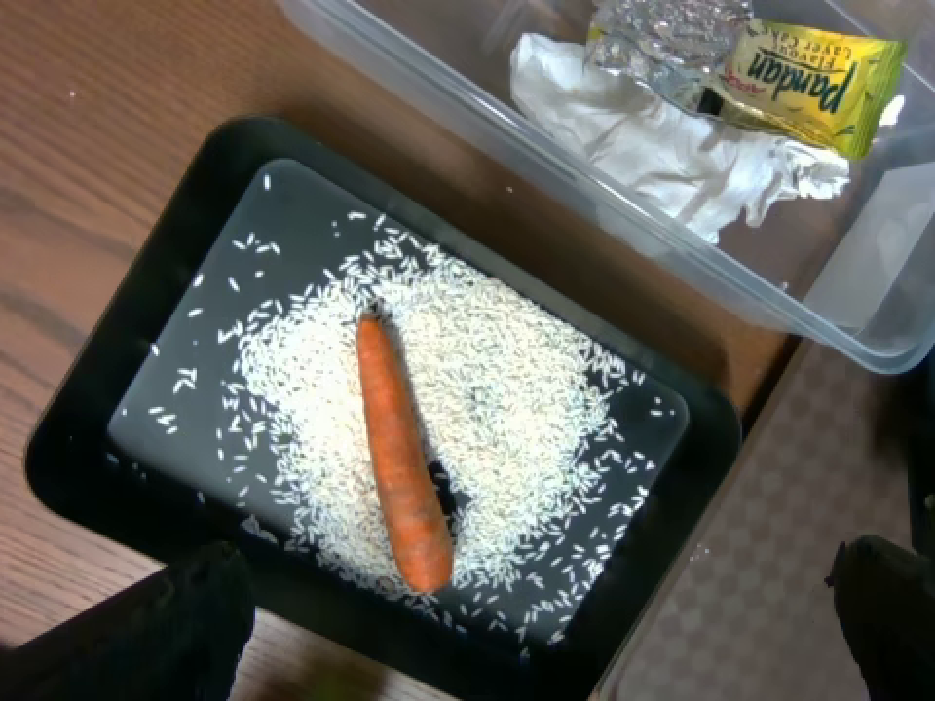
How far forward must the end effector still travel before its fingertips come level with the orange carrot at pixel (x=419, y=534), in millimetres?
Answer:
154 millimetres.
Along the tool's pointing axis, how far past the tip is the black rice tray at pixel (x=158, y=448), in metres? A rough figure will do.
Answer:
0.17 metres.
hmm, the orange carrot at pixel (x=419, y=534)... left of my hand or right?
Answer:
Left.
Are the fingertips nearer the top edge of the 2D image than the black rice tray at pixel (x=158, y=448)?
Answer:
No.
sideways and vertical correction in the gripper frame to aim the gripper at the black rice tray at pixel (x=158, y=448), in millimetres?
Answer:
178 millimetres to the left; 100 millimetres down.
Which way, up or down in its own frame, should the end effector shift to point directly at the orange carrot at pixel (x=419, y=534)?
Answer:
Down.
